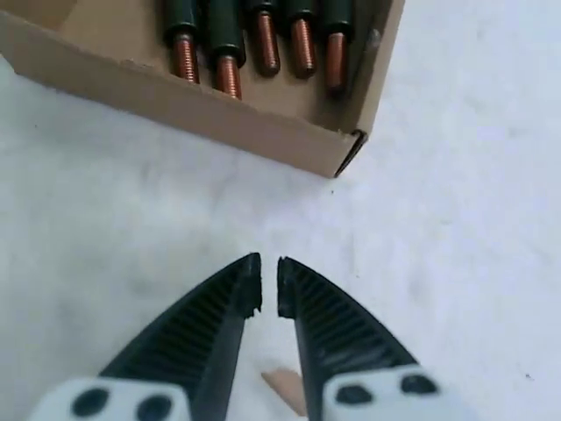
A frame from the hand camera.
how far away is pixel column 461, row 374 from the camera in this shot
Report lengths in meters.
0.177 meters
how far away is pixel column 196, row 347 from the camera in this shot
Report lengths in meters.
0.092 meters
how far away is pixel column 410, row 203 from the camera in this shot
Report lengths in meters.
0.201 meters
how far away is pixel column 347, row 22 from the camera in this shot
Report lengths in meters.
0.202 meters
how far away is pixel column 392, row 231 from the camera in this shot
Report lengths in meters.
0.195 meters
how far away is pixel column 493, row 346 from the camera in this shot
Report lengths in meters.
0.184 meters
